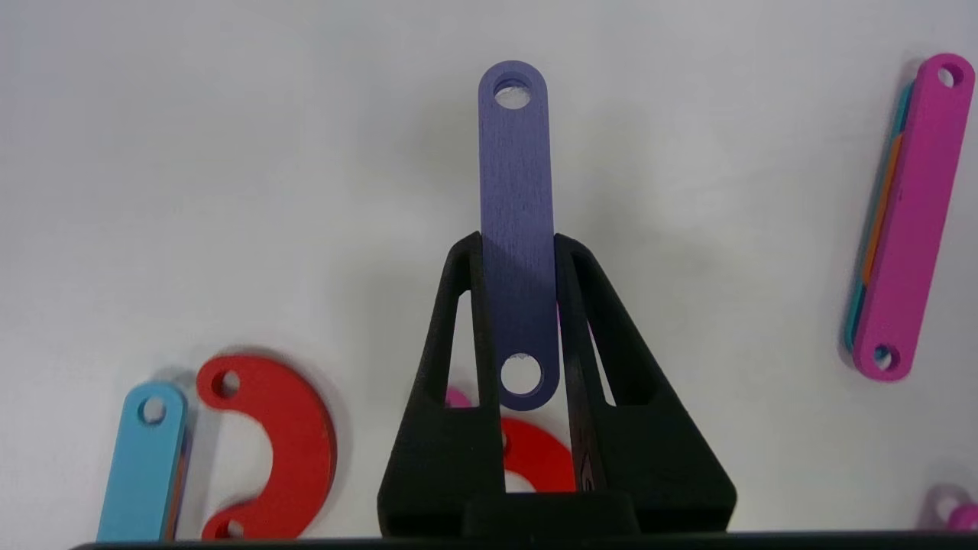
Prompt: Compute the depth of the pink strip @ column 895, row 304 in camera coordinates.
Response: 17.8cm

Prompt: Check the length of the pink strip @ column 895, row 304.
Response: 12.9cm

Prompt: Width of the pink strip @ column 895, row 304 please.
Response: 2.1cm

